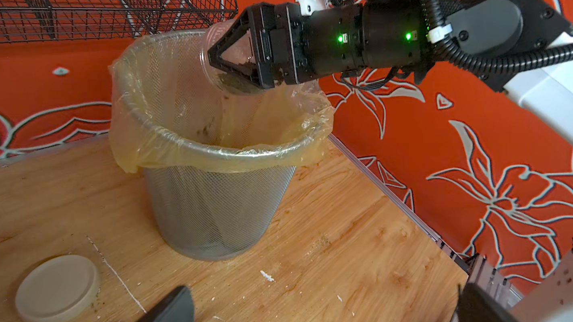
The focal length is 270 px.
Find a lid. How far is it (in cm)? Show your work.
Pixel: (59, 289)
Edge pixels: (39, 265), (75, 316)
Span in pixels = √((75 − 39)² + (316 − 265)²) = 62 px
Physical span ≈ 9.0 cm
Depth = focal length × physical span ÷ span in pixels = 270 × 9.0 ÷ 62 = 39.2 cm
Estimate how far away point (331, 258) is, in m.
0.55
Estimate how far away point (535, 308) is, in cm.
34.1
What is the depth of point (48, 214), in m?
0.43
